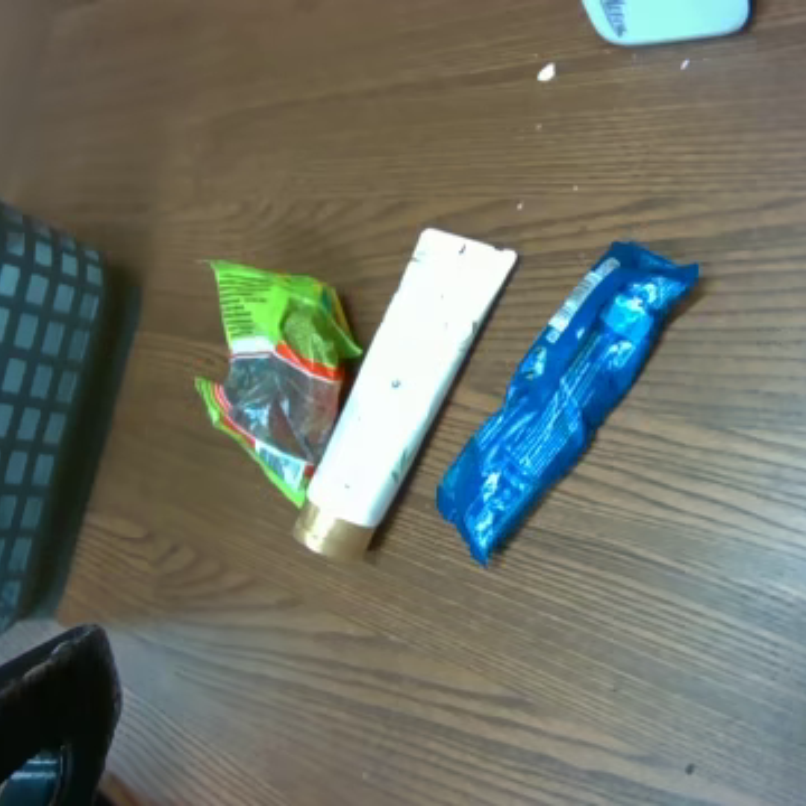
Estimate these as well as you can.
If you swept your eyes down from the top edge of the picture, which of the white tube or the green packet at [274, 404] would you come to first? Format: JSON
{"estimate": "the white tube"}
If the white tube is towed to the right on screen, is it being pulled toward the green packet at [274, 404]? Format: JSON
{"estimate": "no"}
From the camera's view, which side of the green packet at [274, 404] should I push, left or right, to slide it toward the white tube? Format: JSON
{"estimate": "left"}
